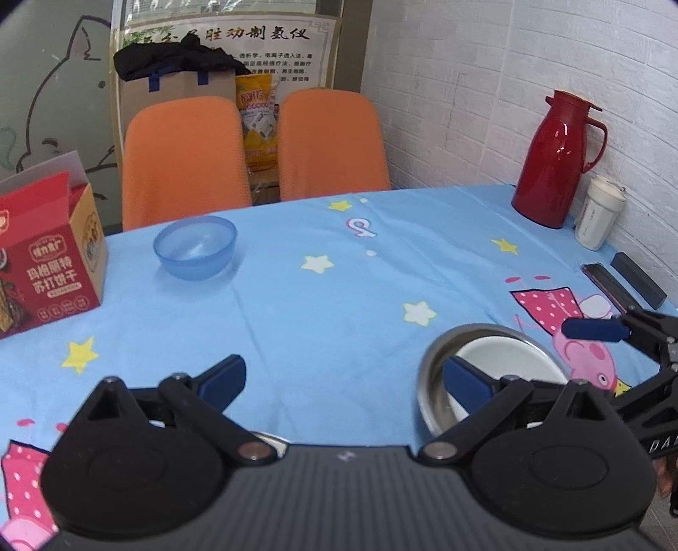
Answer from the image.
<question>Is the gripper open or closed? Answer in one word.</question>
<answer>Open</answer>
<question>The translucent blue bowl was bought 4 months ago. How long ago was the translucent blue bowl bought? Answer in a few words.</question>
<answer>4 months ago</answer>
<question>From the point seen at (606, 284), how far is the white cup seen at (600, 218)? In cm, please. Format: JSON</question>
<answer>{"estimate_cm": 15.9}</answer>
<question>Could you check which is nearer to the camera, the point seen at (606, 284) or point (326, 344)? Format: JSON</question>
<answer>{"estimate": "point (326, 344)"}</answer>
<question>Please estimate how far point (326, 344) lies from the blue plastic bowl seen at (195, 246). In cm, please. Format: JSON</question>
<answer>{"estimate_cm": 22.5}</answer>
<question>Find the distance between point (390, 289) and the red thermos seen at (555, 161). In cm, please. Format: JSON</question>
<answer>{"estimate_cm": 46.6}</answer>
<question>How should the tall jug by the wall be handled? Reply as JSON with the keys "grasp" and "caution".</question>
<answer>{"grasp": "hold it firmly by the side handle", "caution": "keep it upright in case it holds hot liquid"}</answer>
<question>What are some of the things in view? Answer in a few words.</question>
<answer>Bowls, jug, tumbler, box, chairs, table</answer>
